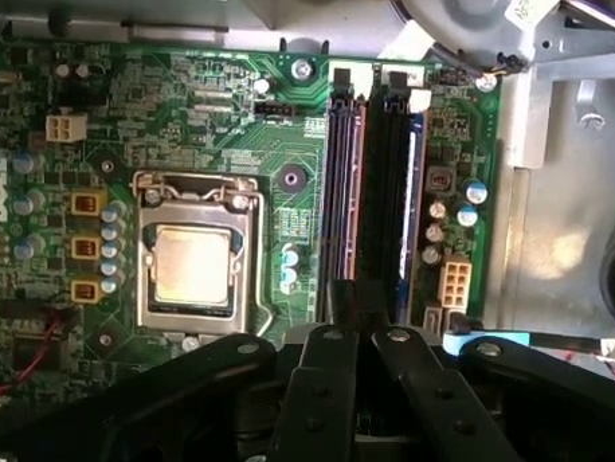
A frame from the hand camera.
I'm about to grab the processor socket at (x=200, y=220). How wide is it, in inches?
1.9 in
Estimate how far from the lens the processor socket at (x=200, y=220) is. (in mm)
212 mm
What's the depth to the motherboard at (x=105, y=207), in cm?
21.2 cm
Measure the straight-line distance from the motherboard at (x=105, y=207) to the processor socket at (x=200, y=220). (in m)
0.039 m
